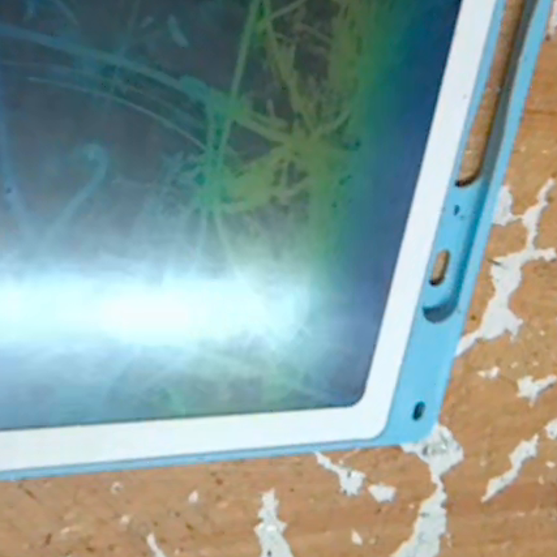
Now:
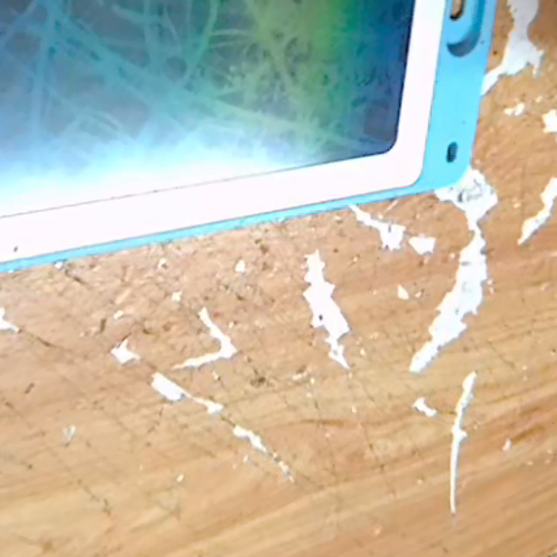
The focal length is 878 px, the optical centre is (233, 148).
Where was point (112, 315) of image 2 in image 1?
[59, 530]
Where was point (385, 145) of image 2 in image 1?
[351, 398]
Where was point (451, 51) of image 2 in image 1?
[427, 315]
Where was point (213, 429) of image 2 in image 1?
out of view
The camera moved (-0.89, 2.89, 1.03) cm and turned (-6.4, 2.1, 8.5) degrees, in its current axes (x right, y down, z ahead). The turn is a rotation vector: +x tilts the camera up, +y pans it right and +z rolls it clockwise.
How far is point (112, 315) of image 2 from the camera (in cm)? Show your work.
Match in image 1: (59, 530)
Lens distortion: small, but non-square pixels can throw off triangulation
Estimated depth ≈ 19.2 cm
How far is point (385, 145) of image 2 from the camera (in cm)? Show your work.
Match in image 1: (351, 398)
Lens distortion: small, but non-square pixels can throw off triangulation
Estimated depth ≈ 20.7 cm
